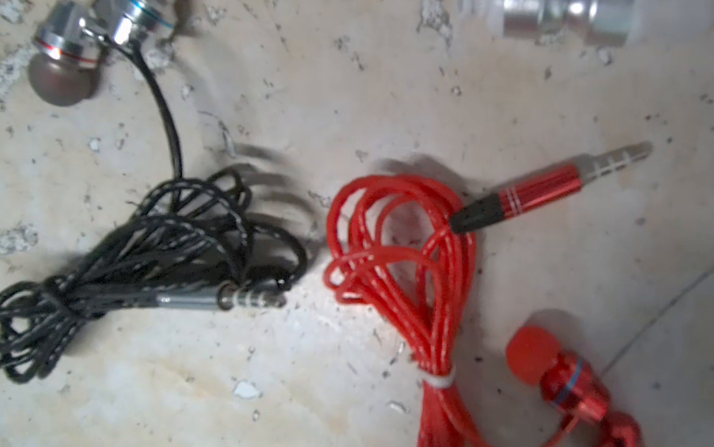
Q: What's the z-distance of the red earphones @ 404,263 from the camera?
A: 10.0 cm
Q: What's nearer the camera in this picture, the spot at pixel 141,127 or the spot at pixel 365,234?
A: the spot at pixel 365,234
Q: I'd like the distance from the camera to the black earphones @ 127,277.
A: 11.6 cm
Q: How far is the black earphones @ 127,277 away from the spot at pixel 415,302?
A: 6.8 cm
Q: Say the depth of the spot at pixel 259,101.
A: 11.1 cm
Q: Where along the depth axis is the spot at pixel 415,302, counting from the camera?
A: 9.9 cm
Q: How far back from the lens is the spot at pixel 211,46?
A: 11.4 cm
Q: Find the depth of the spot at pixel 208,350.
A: 12.8 cm
